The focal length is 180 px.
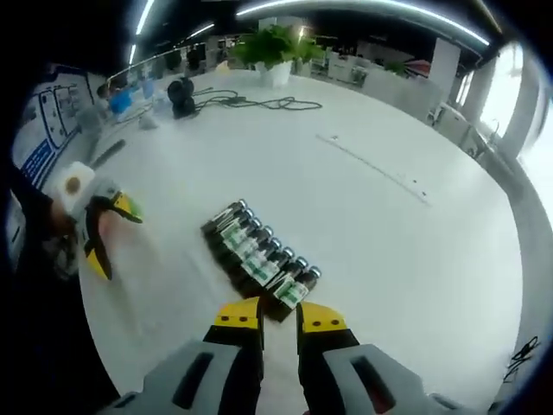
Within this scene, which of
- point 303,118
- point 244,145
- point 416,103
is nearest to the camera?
point 244,145

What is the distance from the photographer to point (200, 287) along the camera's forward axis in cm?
17.7

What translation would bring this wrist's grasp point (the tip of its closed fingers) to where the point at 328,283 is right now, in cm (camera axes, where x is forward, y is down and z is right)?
(5.9, 2.2, 3.5)

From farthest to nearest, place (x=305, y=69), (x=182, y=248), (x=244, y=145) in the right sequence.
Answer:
(x=305, y=69), (x=244, y=145), (x=182, y=248)

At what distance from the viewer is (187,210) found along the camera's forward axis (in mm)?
243

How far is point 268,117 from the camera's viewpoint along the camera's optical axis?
0.446 meters

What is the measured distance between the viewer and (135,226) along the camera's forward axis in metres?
0.220

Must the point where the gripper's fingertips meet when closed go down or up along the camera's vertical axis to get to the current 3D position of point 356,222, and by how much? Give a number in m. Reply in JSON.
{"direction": "up", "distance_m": 0.041}

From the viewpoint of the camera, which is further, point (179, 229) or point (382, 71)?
point (382, 71)

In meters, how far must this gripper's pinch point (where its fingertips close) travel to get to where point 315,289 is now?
0.065

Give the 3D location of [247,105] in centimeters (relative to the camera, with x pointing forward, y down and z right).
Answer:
(50.6, -34.1, -12.4)

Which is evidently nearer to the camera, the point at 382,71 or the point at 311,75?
the point at 382,71

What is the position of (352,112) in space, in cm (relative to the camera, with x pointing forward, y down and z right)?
(50.8, -32.5, 21.5)

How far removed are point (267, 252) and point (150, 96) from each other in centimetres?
140.9

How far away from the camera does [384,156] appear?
1.154ft

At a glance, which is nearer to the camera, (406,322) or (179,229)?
(406,322)

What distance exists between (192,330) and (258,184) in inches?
8.76

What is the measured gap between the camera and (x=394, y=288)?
0.588 feet

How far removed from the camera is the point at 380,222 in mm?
241

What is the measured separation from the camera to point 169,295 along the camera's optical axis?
0.543 feet

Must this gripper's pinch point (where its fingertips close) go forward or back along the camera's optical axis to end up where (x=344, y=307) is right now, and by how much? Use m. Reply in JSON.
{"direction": "forward", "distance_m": 0.042}

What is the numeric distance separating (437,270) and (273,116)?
1.646ft

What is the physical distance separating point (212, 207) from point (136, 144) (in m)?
0.421

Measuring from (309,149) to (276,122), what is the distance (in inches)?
5.77

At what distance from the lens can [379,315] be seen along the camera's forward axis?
0.160 m

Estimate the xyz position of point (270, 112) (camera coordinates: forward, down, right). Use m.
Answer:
(0.465, -0.283, -0.044)

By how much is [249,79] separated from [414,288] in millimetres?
1135
